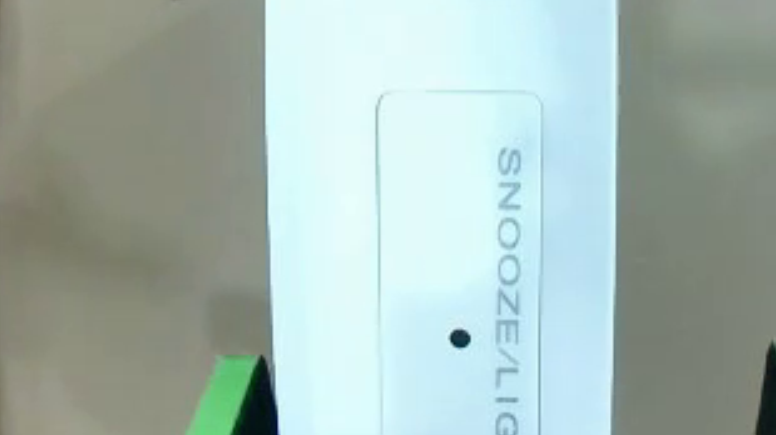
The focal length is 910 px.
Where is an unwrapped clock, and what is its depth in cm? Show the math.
Position in the image: (441, 246)
Edges: (271, 263), (614, 263)
Apparent size = 614 − 271 = 343 px
Actual size ≈ 4.5 cm
Distance = focal length × actual size ÷ apparent size = 910 × 4.5 ÷ 343 = 11.9 cm
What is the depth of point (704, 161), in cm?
18.6
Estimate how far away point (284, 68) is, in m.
0.117
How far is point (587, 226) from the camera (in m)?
0.116
